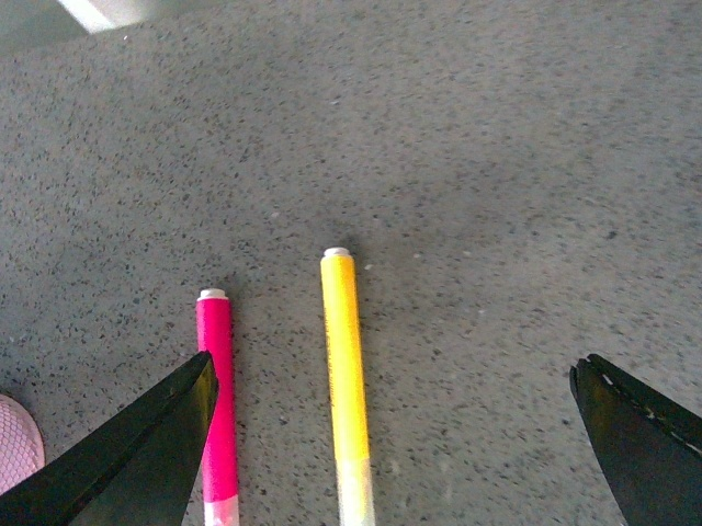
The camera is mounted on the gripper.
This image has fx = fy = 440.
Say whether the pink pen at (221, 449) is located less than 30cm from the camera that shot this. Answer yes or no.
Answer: Yes.
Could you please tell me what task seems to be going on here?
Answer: Possibly picking up a coloured stick.
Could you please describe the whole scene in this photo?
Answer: Two slim sticks, one yellow and one bright pink, both with whitish ends, lie on a grey speckled surface. Two black gripper fingers reach in from the lower left and lower right, and part of a pale pink rounded object shows at the left edge.
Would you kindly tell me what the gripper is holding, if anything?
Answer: The gripper doesn't appear to be holding anything, as its fingers are open.
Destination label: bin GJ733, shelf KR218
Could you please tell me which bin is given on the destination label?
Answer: The bin on the label is GJ733.
